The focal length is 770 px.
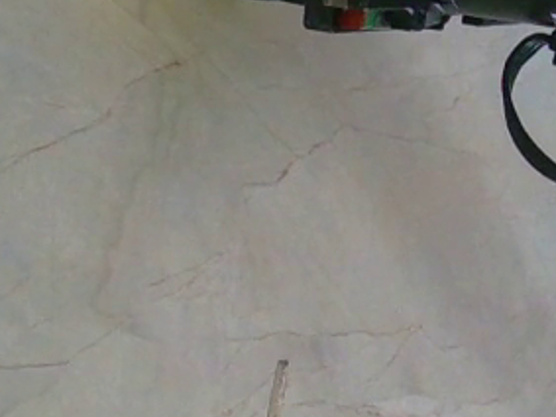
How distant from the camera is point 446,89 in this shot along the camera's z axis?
37.6 centimetres

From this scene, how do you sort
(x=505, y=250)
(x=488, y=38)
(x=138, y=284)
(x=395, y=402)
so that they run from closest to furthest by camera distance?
(x=138, y=284) < (x=395, y=402) < (x=505, y=250) < (x=488, y=38)

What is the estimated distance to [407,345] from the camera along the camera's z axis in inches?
11.89

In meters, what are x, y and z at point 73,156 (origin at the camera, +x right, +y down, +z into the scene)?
(-0.056, -0.014, 0.212)

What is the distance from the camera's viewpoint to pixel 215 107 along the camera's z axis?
0.849ft

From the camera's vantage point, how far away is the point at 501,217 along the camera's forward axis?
1.263 ft

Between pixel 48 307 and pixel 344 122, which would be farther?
pixel 344 122

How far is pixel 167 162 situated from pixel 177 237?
23 mm

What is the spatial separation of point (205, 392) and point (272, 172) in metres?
0.083

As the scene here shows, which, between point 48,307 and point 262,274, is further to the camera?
point 262,274

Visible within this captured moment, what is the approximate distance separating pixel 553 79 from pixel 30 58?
35.3cm

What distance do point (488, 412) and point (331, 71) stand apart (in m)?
0.160

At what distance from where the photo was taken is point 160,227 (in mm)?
228

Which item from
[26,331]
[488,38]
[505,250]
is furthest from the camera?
[488,38]

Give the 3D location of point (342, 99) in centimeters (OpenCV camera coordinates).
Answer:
(2.5, -4.3, 31.2)

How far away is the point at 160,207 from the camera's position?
23.0 cm

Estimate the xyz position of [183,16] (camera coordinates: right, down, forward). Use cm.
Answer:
(-3.1, -6.2, 25.9)

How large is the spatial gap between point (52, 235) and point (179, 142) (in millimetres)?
58

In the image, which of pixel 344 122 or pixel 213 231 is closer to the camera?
pixel 213 231

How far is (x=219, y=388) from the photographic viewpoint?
227mm

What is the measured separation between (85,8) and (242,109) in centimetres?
6.4

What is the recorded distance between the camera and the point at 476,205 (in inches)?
14.54

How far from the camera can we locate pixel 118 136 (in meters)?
0.226
